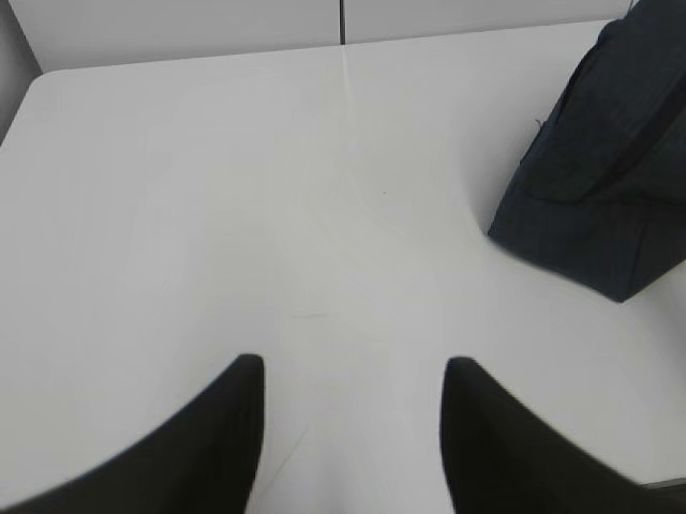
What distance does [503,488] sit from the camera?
3.20 inches

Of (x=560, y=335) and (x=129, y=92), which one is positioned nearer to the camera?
(x=560, y=335)

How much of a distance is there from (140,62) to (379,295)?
0.37m

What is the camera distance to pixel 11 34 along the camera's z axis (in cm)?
53.0

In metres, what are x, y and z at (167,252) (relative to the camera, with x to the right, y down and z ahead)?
(-0.125, 0.009, 0.377)

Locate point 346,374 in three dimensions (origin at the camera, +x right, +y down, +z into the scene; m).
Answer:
(0.002, 0.080, 0.312)

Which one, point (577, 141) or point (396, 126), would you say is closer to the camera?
point (577, 141)

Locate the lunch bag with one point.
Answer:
[606,182]

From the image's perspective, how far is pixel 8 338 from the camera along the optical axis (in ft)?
1.10

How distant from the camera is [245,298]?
0.35 metres

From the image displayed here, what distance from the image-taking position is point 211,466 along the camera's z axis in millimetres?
78

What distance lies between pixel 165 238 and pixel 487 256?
0.23m

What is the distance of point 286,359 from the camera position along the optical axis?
12.60 inches

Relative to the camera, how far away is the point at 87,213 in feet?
1.33

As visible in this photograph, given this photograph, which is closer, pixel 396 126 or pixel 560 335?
pixel 560 335

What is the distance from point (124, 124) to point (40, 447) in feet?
0.94

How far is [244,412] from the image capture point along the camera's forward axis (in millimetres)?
99
